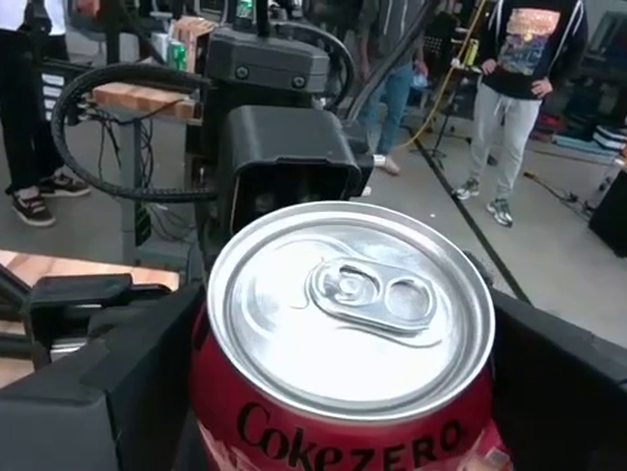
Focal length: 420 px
Q1. what is distance between the surface at (38, 331) and the surface at (618, 199)
A1. Just about 3.61 m.

Q2. distance from camera to the surface at (38, 331)?
A2. It's 0.13 m away.

Q3. How far does the camera sit from the surface at (568, 127)?
A3. It's 4.68 m away.

Q4. Could you estimate how far the surface at (618, 199) is from the camera?
A4. 2.98 m from the camera.

Q5. If you stretched a string from the surface at (404, 249) straight to the surface at (568, 127), how long would it be?
A5. I get 5.49 m.

Q6. distance camera the surface at (540, 212)
A6. That's 3.27 m.

Q7. Please determine how far apart the surface at (537, 98) and the surface at (540, 212) are.
A7. 0.94 m

Q8. Tell me the distance between the camera and the surface at (404, 249).
A8. About 0.09 m.

